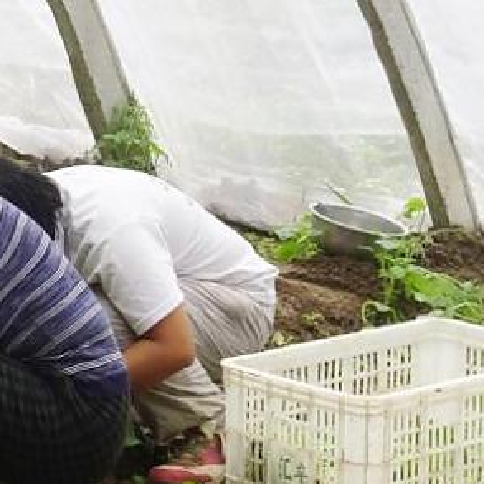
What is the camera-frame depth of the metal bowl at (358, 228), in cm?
607.8
